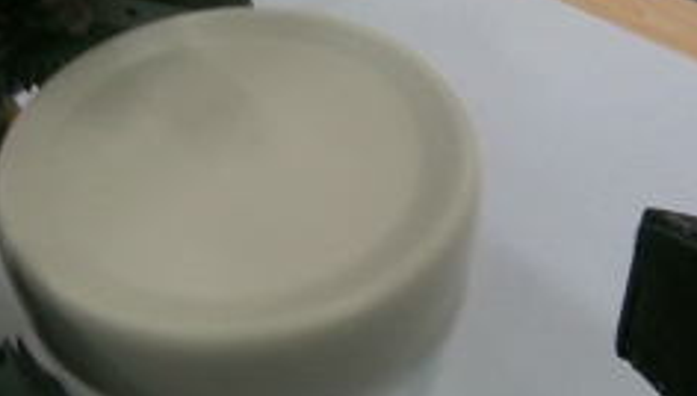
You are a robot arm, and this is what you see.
Check: the spot at <491, 297> nearer than 100 millimeters to camera? Write 1 for yes and 0 for no.
=> 0
Is the spot at <485, 329> or is the spot at <503, 96> the farther one from the camera?
=> the spot at <503, 96>
Looking at this photo, what's the depth of the spot at <603, 143>? (in mm) No need to be exact.
=> approximately 364 millimeters
How far from the camera would you say the spot at <621, 66> is? (in mm) No need to be exact.
=> approximately 409 millimeters
I'd like the distance from the camera to the spot at <565, 96>. (in mm) No need to be exact.
=> approximately 391 millimeters
What distance is the spot at <36, 4> from the camera at? (in mm) No need to be exact.
=> approximately 146 millimeters
